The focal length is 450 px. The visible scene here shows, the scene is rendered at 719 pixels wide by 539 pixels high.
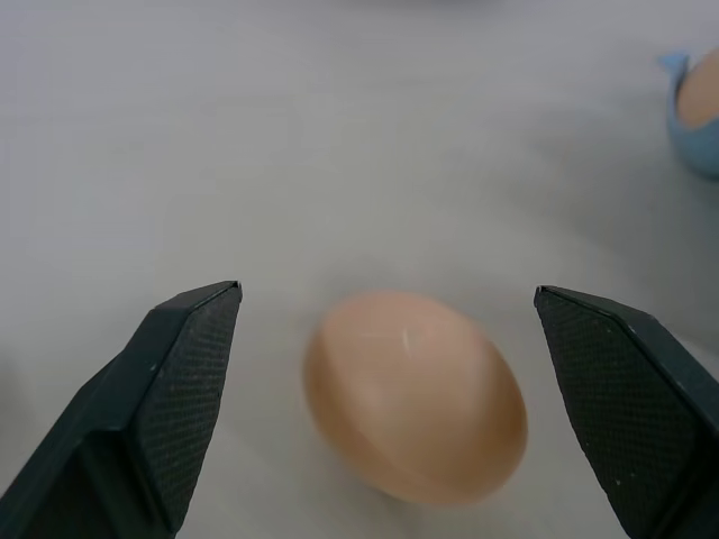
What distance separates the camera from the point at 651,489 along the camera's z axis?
0.06 meters

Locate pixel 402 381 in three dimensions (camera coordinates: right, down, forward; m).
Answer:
(0.009, 0.021, 0.086)

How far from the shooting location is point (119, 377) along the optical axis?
62mm

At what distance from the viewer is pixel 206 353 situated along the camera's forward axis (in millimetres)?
79

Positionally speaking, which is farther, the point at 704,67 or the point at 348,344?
the point at 704,67

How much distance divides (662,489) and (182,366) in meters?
0.07

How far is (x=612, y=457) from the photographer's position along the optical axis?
72 millimetres

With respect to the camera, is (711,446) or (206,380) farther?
(206,380)

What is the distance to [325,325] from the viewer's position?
101 millimetres

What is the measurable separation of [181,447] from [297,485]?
25mm

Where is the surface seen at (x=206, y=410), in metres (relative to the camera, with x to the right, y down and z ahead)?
(-0.027, 0.025, 0.078)

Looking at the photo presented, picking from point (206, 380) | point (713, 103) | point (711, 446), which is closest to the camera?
point (711, 446)

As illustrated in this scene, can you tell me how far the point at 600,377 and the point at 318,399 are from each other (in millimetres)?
53

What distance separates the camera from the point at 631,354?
2.70 inches

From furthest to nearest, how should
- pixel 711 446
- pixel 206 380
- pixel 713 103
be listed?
pixel 713 103
pixel 206 380
pixel 711 446

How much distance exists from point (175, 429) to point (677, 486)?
0.07m

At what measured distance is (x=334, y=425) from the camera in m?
0.09

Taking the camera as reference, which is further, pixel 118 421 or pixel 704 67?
pixel 704 67

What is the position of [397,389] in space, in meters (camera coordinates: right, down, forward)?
(0.007, 0.023, 0.085)

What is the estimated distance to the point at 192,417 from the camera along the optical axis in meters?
0.07

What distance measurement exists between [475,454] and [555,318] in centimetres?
3.2

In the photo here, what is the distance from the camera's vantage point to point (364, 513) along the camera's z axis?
0.08m

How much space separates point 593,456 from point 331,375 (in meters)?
0.05
